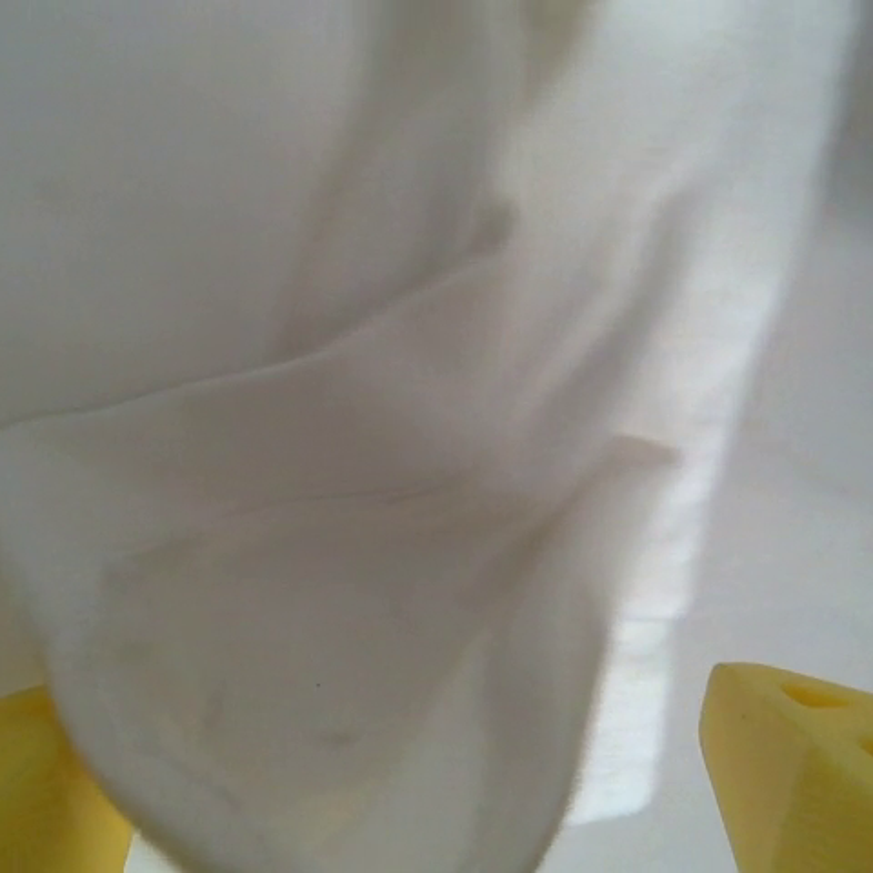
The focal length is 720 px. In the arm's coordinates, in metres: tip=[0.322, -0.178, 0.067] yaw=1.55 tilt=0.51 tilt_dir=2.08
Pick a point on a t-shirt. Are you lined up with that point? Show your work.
T-shirt: pixel (379, 546)
Spot straight below the gripper: (325, 583)
Gap right in the image ~ 0.011 m
Gap up in the image ~ 0.004 m
Image right, in the arm's axes = (cos(yaw), sin(yaw)) = (cos(1.55), sin(1.55)) = (0.021, 1.000)
Image up, in the arm's axes = (-sin(yaw), cos(yaw)) = (-1.000, 0.021)
Move = gap right * image right + gap up * image up = 0.011 * (0.021, 1.000) + 0.004 * (-1.000, 0.021) = (-0.004, 0.011) m
Goal = tip + move = (0.322, -0.178) + (-0.004, 0.011) = (0.318, -0.167) m
Length of the move = sqrt((-0.004)**2 + 0.011**2) = 0.012 m
Lined up (within 0.02 m)? 0.012 < 0.02, so yes
